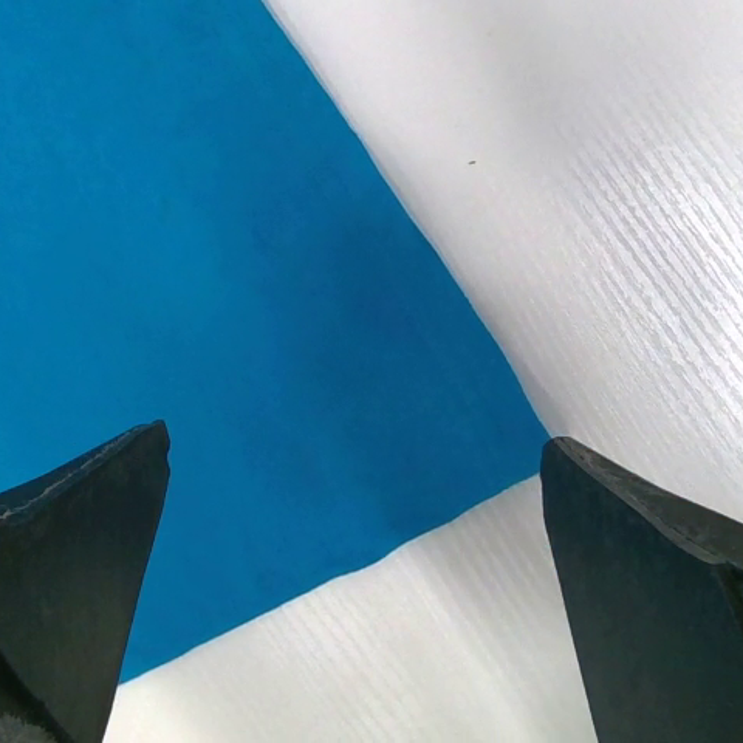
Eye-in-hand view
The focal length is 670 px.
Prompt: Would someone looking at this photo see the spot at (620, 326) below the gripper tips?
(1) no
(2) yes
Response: (1) no

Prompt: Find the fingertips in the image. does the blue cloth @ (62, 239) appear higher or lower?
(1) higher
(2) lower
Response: (1) higher

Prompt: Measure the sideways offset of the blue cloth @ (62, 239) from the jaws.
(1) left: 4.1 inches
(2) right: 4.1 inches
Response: (1) left: 4.1 inches

